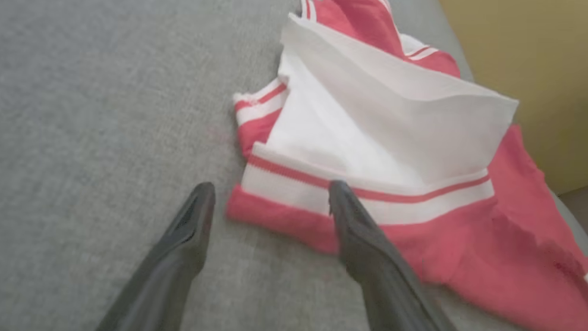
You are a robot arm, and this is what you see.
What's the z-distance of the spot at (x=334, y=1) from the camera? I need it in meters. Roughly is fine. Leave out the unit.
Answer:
0.25
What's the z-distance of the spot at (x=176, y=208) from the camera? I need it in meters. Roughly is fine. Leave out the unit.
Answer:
0.10
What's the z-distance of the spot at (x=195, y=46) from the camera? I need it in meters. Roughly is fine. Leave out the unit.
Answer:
0.13
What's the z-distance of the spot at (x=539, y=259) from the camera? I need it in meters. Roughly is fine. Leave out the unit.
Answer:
0.22
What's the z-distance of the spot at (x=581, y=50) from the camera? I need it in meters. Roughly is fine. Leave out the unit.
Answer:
0.61
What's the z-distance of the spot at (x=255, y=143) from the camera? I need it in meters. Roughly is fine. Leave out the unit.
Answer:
0.11
